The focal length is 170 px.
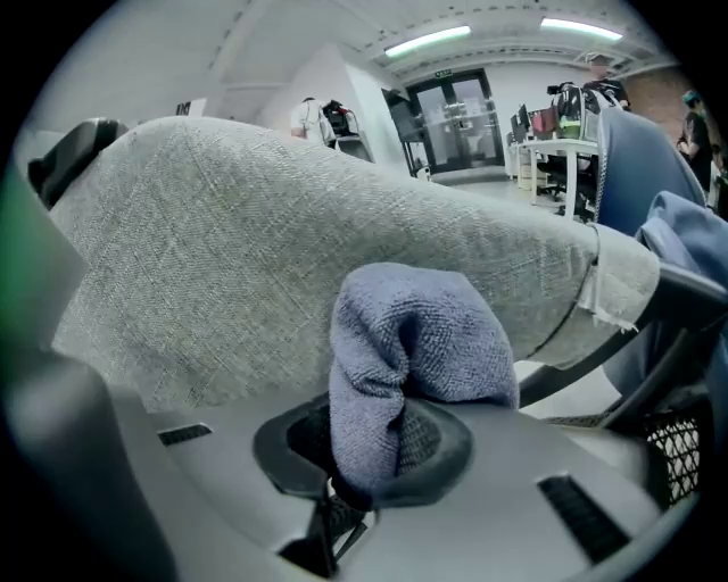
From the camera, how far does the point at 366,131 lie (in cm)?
181.5

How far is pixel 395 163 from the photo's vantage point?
2406 millimetres

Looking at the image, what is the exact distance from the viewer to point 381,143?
81.63 inches

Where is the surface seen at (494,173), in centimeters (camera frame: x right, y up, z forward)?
(300.7, 282.8, 308.3)

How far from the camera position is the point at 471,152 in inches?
121.16

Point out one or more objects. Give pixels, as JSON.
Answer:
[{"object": "cloth", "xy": [415, 340]}]

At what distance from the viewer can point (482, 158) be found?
9.917 ft

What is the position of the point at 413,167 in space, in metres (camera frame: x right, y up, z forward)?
(0.692, 1.895, 2.256)

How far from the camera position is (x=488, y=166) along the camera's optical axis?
3.066 m

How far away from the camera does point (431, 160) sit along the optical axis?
367.1 centimetres

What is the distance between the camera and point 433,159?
3.623 m
